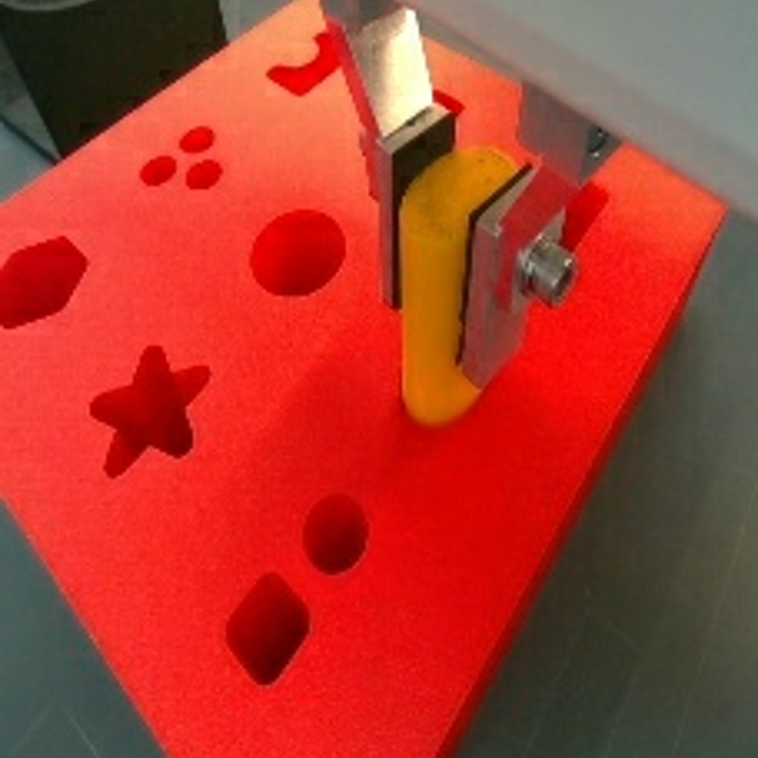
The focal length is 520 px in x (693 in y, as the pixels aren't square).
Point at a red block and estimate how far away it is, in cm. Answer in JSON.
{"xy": [307, 590], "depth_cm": 13.7}
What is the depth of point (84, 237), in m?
0.20
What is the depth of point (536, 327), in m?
0.17
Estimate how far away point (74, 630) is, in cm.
18.3
